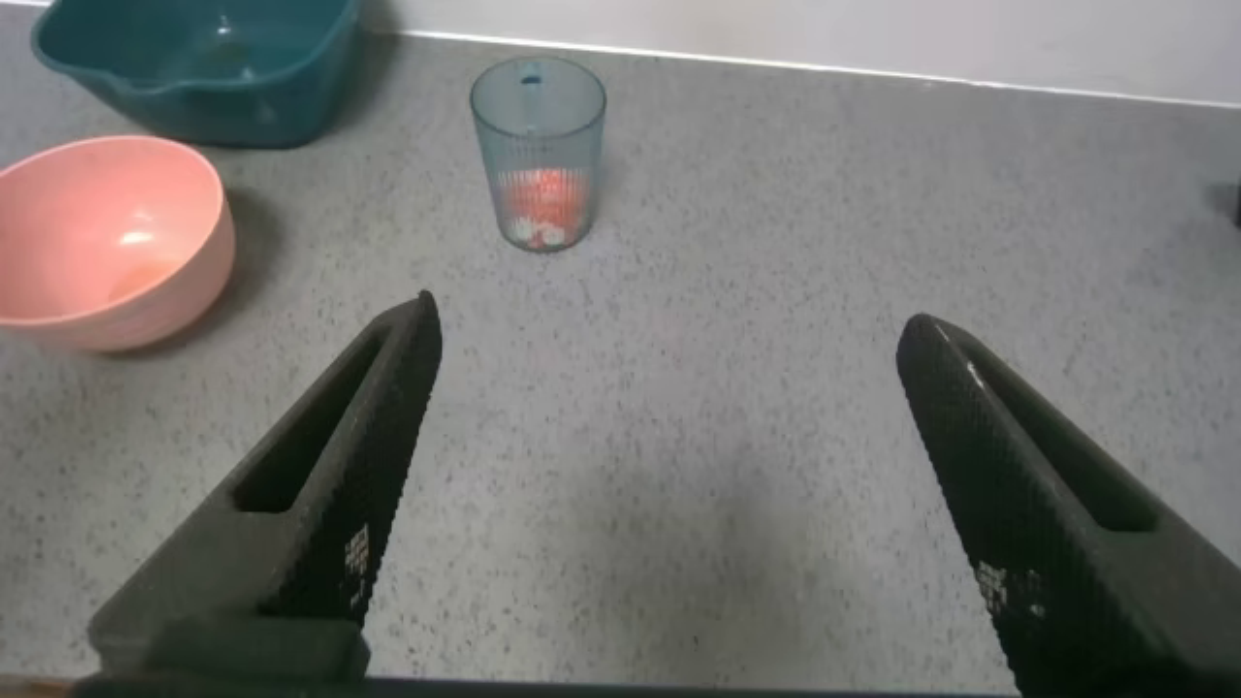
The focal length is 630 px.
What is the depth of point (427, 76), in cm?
56.7
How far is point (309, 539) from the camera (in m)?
0.072
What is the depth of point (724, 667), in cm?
31.7
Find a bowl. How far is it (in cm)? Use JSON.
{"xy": [101, 237], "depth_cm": 41.3}
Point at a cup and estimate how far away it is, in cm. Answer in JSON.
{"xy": [538, 150], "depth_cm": 37.6}
